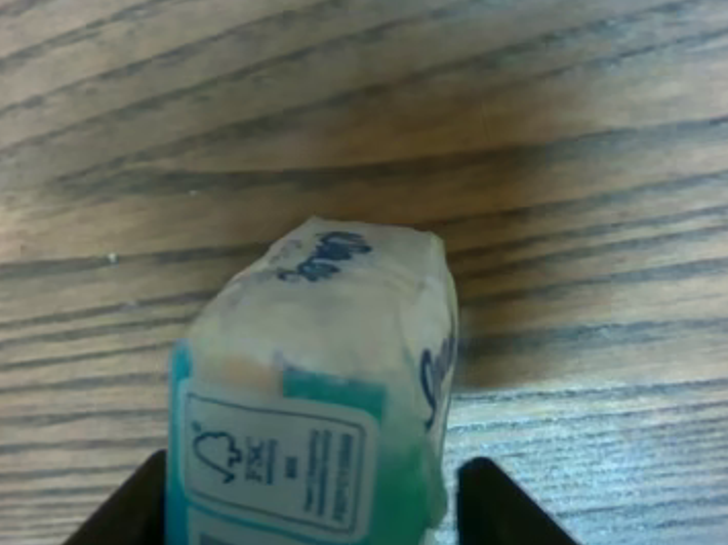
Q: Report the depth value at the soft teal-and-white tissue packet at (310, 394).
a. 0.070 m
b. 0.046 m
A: a.
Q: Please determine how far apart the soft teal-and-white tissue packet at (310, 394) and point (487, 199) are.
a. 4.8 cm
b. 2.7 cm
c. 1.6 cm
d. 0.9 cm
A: a.
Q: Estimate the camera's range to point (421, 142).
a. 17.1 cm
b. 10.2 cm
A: b.
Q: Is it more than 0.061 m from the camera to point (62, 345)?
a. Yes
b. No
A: a.
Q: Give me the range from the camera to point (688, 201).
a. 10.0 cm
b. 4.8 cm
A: a.
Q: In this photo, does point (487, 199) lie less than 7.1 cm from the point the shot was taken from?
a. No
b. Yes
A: a.
